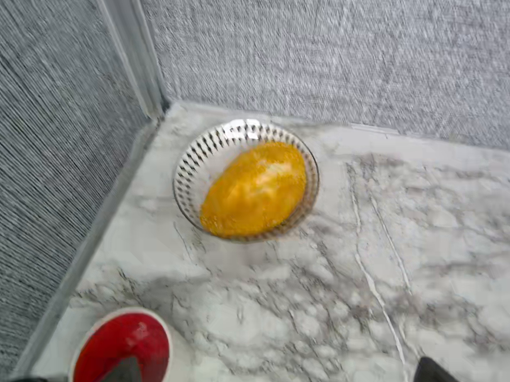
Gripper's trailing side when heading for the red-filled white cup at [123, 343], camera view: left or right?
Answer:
right
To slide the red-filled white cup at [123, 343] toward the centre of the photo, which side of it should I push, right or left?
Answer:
left
